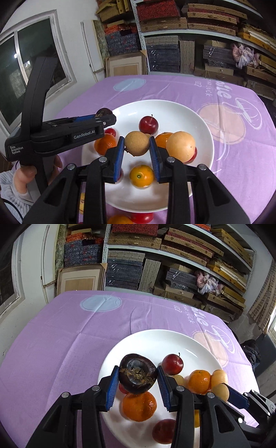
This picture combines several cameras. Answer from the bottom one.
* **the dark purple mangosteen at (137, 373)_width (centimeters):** 4.2
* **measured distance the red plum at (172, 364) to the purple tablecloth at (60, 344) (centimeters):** 25.2
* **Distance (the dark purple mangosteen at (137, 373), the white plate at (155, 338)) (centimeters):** 13.8
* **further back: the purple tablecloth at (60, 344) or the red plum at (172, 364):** purple tablecloth
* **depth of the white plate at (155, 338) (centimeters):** 23.5
